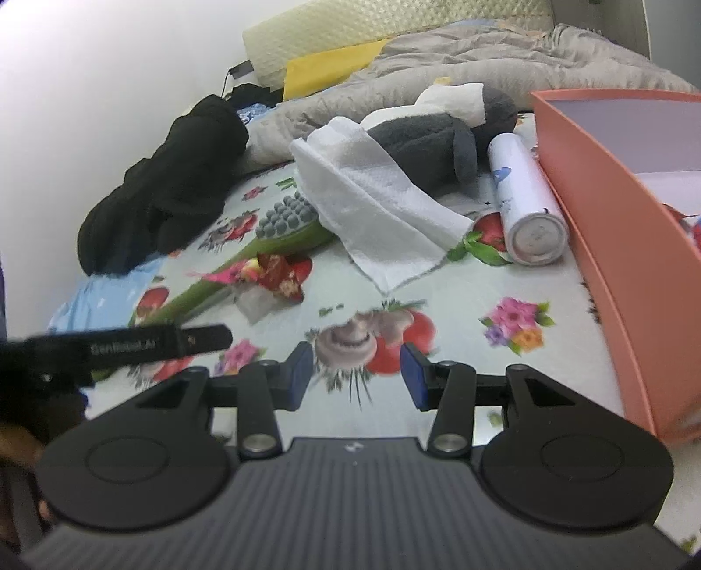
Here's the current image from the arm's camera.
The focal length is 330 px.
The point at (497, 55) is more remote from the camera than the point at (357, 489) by 23.8 inches.
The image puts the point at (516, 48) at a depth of 25.5 inches.
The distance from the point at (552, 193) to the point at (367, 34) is 70.8 inches.
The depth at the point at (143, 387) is 12.2 inches.
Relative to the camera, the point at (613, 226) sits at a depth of 6.4 inches.
